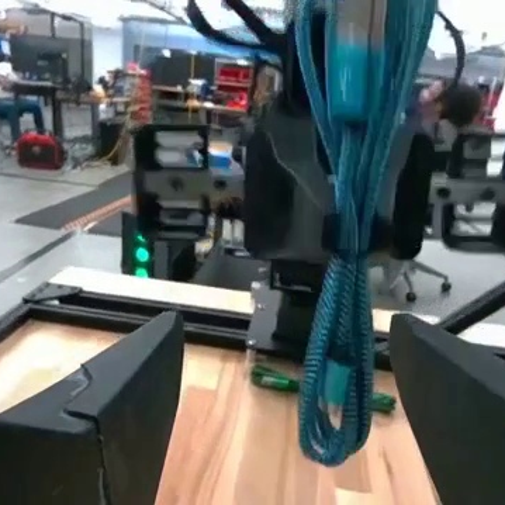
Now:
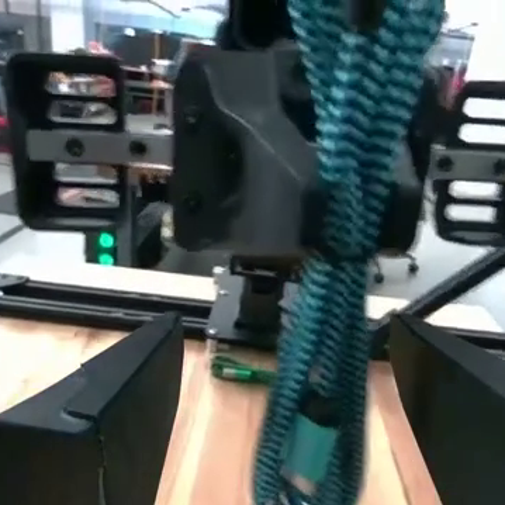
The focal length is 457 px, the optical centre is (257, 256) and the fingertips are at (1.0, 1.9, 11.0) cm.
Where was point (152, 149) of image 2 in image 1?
[230, 186]
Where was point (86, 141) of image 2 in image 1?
[185, 180]
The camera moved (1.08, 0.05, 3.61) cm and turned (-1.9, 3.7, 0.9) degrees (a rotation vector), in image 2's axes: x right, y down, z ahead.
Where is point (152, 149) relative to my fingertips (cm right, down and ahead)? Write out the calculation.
In image 1: (230, 186)
Lens distortion: small
With the camera's turn undone = (230, 186) rotated by (1.9, -3.7, -0.9) degrees = (199, 171)
Parallax in x = 199 - 152 = 47 px
Pixels from centre = 199 - 257 = -58 px
Depth = (focal length * move right - pixels from centre * move ahead) / parallax = (457 * 1.08 - (-58) * 3.61) / 47 = (493.56 - (-209.38)) / 47 = 702.94 / 47 = 15.0 cm
Right of the camera = (x - centre x) * depth / focal length = (152 - 257) * 15.0 / 457 = -3.4 cm
Down from the camera = (y - centre y) * depth / focal length = (149 - 256) * 15.0 / 457 = -3.5 cm
From the fingertips = (right, down, depth) - fingertips = (-3.4, -3.5, 15.0) - (1.0, 1.9, 11.0) = (-4.4, -5.4, 4.0) cm
Between the fingers? no
